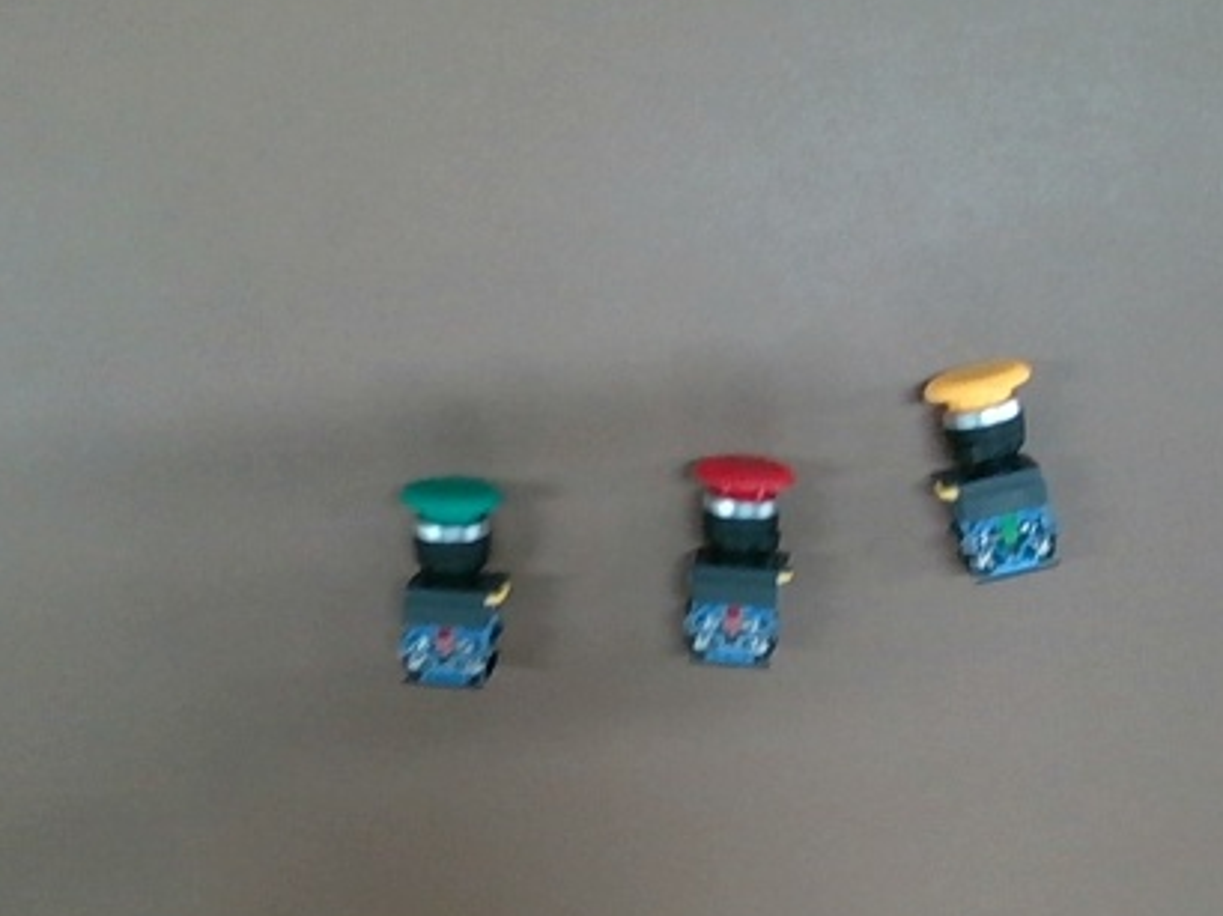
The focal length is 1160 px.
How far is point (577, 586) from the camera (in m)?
0.47
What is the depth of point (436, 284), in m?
0.44
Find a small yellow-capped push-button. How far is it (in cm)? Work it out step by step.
Location: (982, 383)
Endpoints: (927, 399), (1031, 373)
Span in pixels = sqrt((1031 - 927)^2 + (399 - 373)^2) = 107 px
Physical span ≈ 3.9 cm
Distance from the camera = focal length * physical span / span in pixels = 1160 * 3.9 / 107 = 42.3 cm
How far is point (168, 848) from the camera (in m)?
0.51
